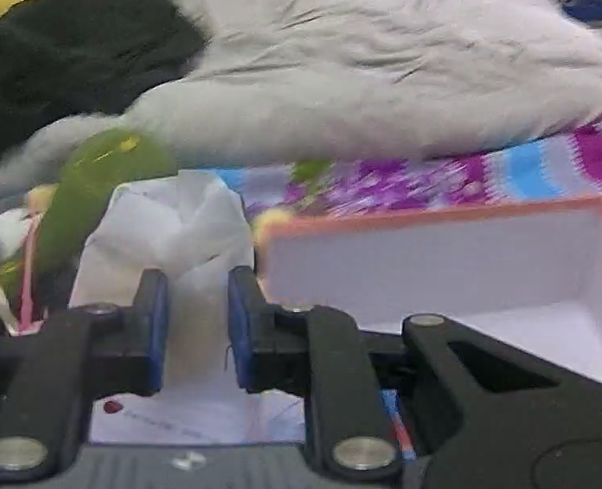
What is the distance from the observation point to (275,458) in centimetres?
6.2

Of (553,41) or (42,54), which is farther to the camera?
(553,41)

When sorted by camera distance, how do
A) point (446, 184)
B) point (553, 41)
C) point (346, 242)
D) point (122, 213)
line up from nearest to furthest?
1. point (122, 213)
2. point (346, 242)
3. point (446, 184)
4. point (553, 41)

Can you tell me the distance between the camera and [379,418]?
0.230ft

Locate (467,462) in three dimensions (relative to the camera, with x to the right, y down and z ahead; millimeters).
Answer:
(19, 24, 61)

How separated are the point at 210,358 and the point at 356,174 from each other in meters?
0.618

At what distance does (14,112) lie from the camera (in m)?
0.678

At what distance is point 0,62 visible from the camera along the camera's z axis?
68.7 cm

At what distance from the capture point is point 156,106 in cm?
72.7

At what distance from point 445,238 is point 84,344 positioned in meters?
0.446

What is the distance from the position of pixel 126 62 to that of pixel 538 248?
672 mm

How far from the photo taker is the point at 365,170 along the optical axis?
2.441 ft

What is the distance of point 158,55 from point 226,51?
0.120m

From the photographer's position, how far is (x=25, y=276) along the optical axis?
461 millimetres

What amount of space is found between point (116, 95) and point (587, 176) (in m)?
0.642

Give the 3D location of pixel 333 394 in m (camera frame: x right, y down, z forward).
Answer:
(0.005, 0.019, 0.075)

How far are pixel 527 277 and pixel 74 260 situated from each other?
410 mm

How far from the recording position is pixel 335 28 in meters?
1.029

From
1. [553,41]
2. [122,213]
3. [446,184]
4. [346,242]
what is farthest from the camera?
[553,41]

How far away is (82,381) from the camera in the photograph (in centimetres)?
7.6

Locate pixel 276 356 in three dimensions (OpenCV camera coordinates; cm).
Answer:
(-0.4, 1.9, 9.8)

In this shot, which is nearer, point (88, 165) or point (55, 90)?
point (88, 165)

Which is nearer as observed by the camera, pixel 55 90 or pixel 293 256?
pixel 293 256
